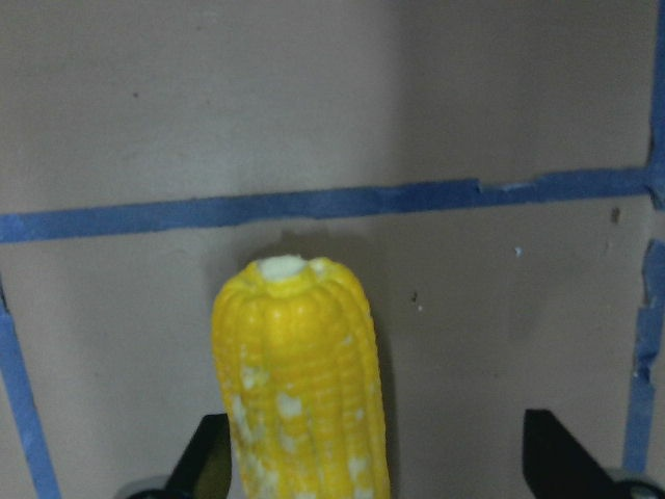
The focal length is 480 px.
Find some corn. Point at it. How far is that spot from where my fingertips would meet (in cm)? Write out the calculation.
Where the fingertips would meet: pixel (372, 423), depth ≈ 16.0 cm
Corn: pixel (294, 342), depth ≈ 13.8 cm
Forward = object depth - fingertip depth = 13.8 - 16.0 = -2.2 cm
Right of the fingertips ≈ -2.4 cm
Down from the fingertips ≈ -3.1 cm
Straight-line distance = √(forward² + right² + down²) = √((-2.2)² + (-2.4)² + (-3.1)²) = 4.5 cm
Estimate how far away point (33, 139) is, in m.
0.150
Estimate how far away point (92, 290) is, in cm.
16.5
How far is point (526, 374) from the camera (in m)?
0.177
